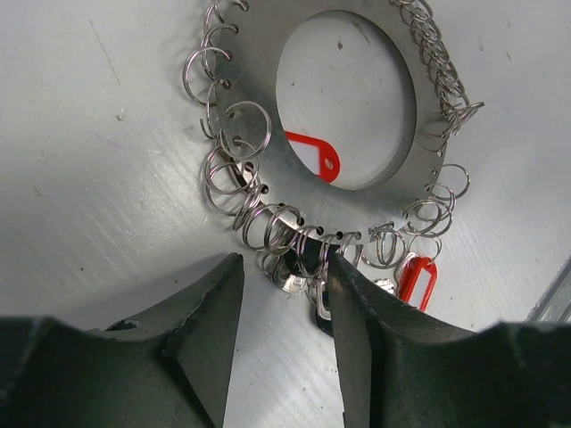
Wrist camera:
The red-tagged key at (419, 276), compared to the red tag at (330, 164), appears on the right side in the image.
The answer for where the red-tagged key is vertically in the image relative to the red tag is down.
